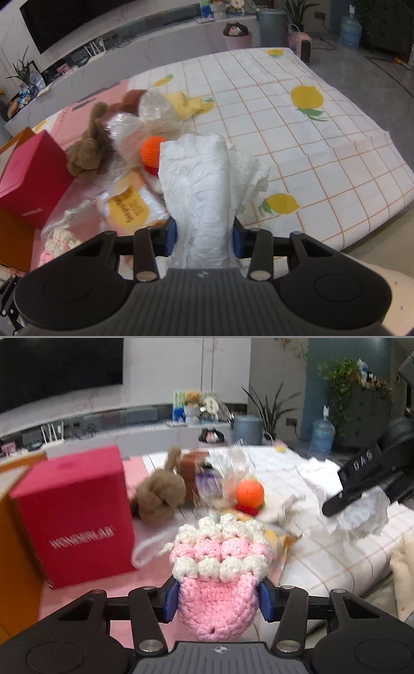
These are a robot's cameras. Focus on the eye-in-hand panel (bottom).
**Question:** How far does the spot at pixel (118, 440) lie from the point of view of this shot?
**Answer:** 160.0 cm

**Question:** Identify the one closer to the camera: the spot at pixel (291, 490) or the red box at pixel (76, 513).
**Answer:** The red box at pixel (76, 513)

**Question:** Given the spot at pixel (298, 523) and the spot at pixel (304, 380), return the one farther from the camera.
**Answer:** The spot at pixel (304, 380)

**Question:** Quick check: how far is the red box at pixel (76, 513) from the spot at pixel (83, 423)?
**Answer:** 185.0 cm

